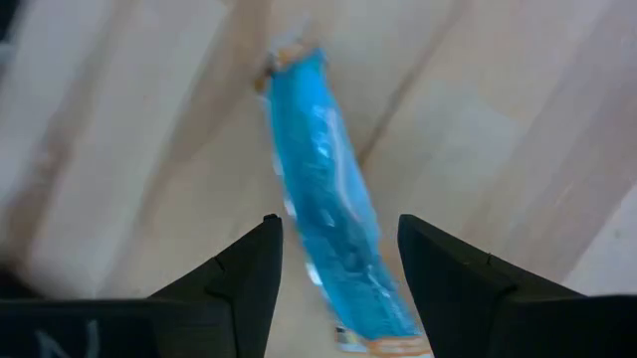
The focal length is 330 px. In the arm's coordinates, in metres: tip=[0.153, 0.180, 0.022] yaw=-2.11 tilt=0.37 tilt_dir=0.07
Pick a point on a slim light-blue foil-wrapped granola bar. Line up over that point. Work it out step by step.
Slim light-blue foil-wrapped granola bar: at (333, 224)
Going straight down, the gripper lands at: (352, 224)
Offset right in the image ≈ -0.007 m
Offset up in the image ≈ 0.000 m
Image right, in the arm's axes = (cos(yaw), sin(yaw)) = (cos(-2.11), sin(-2.11)) = (-0.513, -0.858)
Image up, in the arm's axes = (-sin(yaw), cos(yaw)) = (0.858, -0.513)
Move = offset right · image right + offset up · image up = -0.007 · (-0.513, -0.858) + 0.000 · (0.858, -0.513) = (0.004, 0.006) m
New position = tip + move = (0.153, 0.180) + (0.004, 0.006) = (0.157, 0.186) m
Distance to move = √(0.004² + 0.006²) = 0.007 m
Lined up before the move (within 0.02 m)? 0.007 < 0.02, so yes
